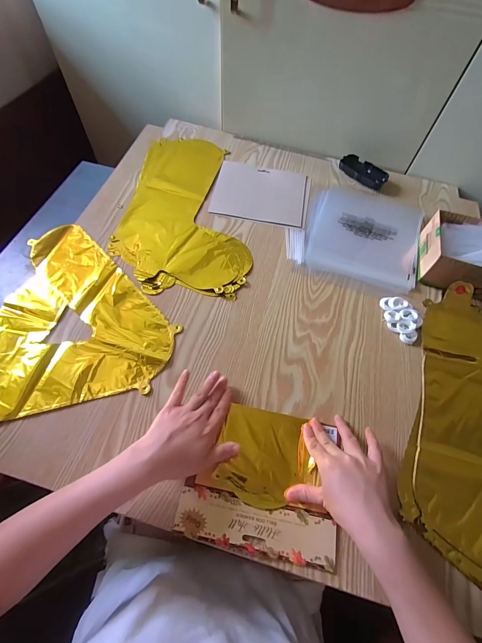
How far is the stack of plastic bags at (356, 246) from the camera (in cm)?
60.0
